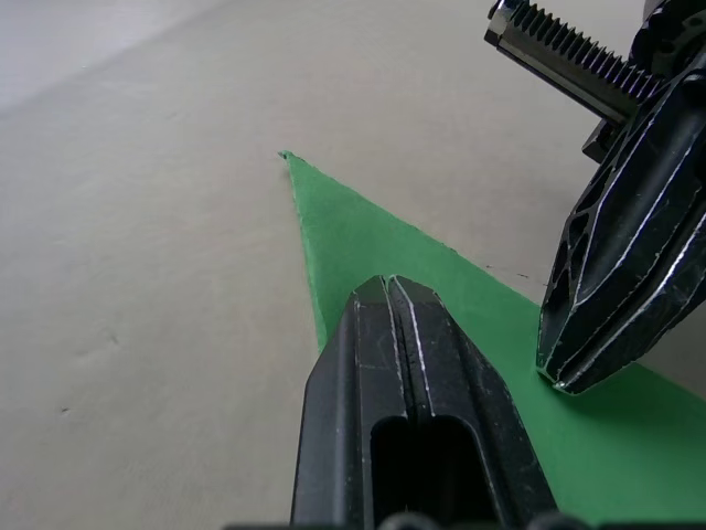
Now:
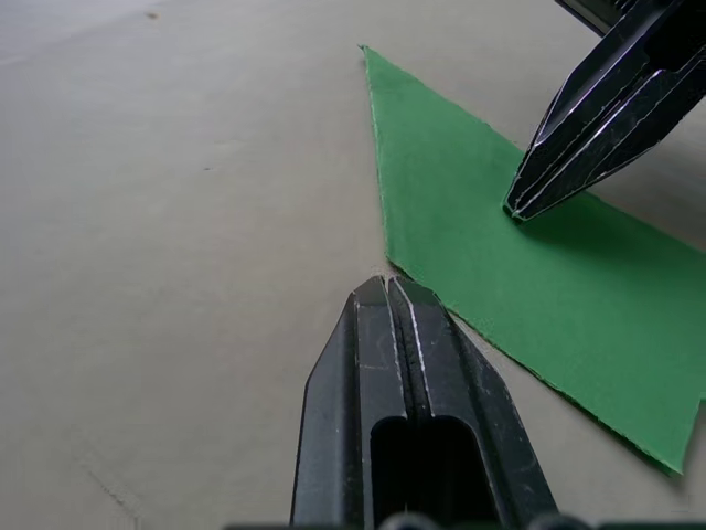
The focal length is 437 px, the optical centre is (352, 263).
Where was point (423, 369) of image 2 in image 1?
on the gripper
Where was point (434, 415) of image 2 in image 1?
on the gripper
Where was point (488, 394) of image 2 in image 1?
on the gripper
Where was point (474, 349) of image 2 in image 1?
on the gripper
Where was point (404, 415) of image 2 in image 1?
on the gripper
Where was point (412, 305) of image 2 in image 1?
on the gripper
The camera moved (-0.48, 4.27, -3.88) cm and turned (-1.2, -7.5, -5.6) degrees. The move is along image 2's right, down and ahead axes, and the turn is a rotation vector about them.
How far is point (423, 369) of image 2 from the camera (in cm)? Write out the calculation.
Same point in image 1: it moves with the camera, so can't triangulate
Depth ≈ 6.3 cm
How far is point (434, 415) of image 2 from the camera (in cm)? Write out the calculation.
Same point in image 1: it moves with the camera, so can't triangulate
Depth ≈ 5.7 cm
